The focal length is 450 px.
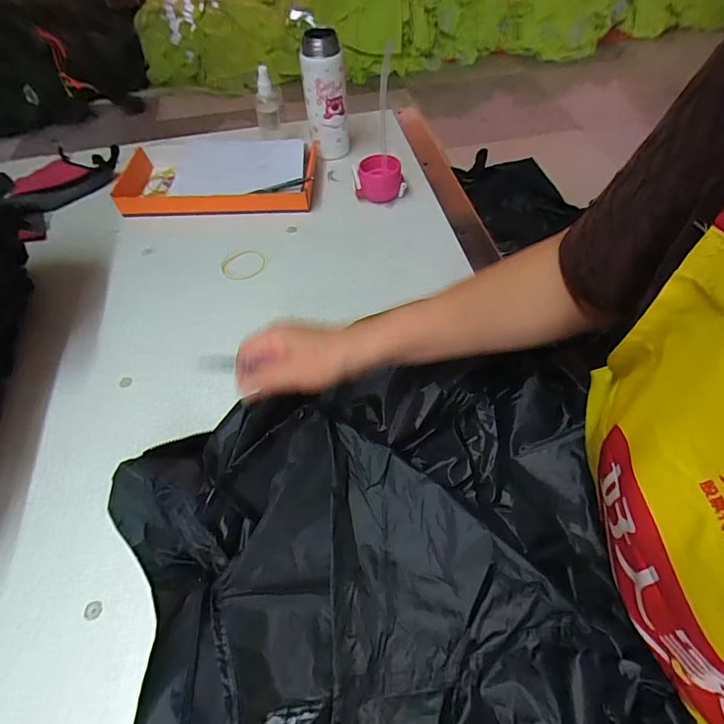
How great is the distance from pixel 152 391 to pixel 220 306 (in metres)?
0.144

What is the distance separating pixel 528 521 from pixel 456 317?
19.1 cm

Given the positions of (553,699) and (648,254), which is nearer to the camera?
(648,254)

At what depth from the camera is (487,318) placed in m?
0.377

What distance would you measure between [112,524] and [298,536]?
18.7 centimetres

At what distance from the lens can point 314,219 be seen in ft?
2.297

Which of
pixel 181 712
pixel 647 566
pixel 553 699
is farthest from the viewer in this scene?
pixel 181 712

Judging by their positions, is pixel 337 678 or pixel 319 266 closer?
pixel 337 678

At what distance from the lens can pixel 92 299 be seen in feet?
2.030

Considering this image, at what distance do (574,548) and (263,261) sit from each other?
1.703 feet

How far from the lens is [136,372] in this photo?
0.539 metres

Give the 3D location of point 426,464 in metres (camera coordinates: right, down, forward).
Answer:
(0.062, 0.098, 0.428)

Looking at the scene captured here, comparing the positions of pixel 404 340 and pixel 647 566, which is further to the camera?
pixel 404 340

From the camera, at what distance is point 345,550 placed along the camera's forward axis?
0.375 meters

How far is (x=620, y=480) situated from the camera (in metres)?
0.256

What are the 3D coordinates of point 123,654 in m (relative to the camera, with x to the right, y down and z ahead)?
(-0.194, 0.239, 0.363)

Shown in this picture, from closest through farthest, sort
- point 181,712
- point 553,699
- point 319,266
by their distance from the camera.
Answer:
point 553,699, point 181,712, point 319,266

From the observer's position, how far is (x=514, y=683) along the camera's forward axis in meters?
0.313

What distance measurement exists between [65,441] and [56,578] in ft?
0.475

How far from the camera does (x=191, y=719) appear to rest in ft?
1.088

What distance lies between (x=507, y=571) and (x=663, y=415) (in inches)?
7.08

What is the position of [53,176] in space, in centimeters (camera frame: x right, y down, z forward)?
(-55.8, -33.5, 80.4)

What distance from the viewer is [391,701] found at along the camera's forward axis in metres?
0.332
